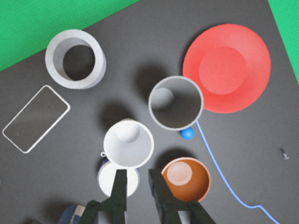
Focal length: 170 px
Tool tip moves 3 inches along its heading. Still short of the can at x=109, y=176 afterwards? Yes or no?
Yes.

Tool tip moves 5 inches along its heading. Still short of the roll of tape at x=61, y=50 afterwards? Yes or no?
Yes.

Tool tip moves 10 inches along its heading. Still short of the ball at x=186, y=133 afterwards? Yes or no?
No.

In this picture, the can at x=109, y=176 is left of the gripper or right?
left

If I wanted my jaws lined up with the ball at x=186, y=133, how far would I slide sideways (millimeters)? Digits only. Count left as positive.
-109

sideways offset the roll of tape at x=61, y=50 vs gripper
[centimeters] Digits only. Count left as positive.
13.4

